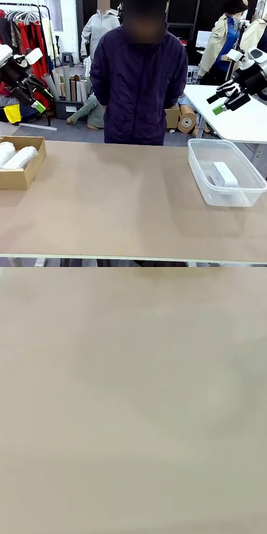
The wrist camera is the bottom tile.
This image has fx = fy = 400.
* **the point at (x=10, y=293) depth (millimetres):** 764
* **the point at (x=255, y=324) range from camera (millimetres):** 640
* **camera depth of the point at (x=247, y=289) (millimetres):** 692
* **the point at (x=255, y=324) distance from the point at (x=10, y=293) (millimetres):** 475
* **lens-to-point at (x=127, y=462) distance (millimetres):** 529
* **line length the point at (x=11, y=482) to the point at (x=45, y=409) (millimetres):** 122
